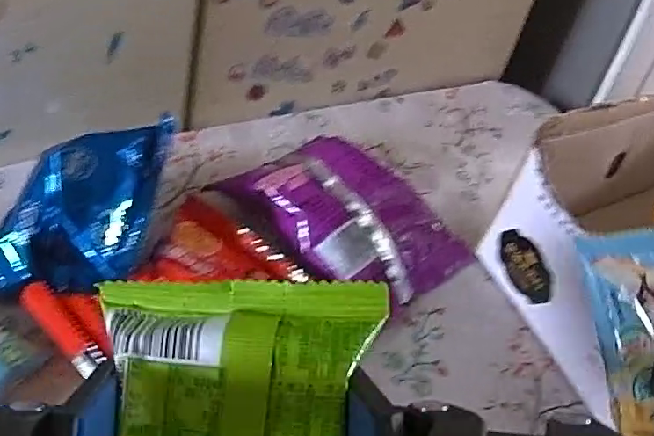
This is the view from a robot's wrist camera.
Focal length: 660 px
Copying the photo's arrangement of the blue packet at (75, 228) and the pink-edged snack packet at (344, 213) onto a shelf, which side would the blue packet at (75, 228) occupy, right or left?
left

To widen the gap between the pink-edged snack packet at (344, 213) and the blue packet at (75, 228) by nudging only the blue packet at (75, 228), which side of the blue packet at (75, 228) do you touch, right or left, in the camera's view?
right

